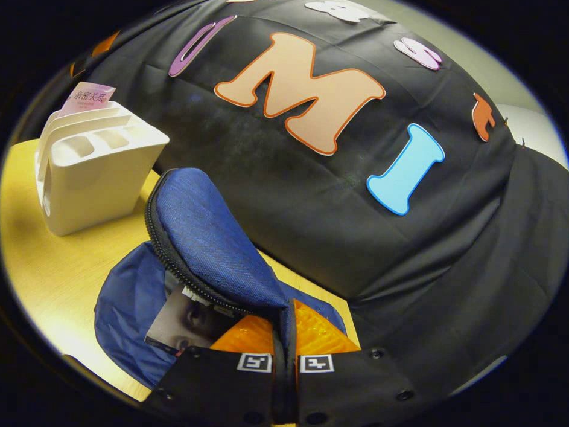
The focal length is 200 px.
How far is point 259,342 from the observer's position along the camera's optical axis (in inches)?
3.04

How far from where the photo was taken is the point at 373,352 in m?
0.06

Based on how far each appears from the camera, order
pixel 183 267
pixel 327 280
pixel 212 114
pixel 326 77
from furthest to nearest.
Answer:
pixel 327 280 → pixel 212 114 → pixel 326 77 → pixel 183 267

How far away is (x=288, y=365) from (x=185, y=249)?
0.09 meters

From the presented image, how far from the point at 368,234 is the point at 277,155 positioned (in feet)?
1.15

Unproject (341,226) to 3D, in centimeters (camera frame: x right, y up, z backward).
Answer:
(15.6, -3.9, -51.1)

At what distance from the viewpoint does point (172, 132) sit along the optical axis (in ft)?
1.53

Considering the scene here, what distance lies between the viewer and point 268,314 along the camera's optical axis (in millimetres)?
105

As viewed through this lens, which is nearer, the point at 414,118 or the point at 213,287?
the point at 213,287

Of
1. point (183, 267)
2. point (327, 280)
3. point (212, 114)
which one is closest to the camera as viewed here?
point (183, 267)

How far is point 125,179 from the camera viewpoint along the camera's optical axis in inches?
9.39

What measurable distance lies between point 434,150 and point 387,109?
0.663 feet

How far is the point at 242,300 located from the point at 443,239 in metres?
0.69

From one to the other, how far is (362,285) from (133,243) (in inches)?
25.71

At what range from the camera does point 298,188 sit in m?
0.49

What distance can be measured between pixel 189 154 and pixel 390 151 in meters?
0.56

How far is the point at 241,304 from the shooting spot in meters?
0.10

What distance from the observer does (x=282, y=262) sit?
570mm

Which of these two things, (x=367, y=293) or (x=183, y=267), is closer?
(x=183, y=267)

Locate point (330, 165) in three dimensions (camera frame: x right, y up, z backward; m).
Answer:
(0.114, 0.137, -0.458)

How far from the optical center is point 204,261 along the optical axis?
0.321 ft

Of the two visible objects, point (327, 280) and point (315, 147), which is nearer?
point (315, 147)

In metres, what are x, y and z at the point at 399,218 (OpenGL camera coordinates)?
(0.330, -0.013, -0.486)
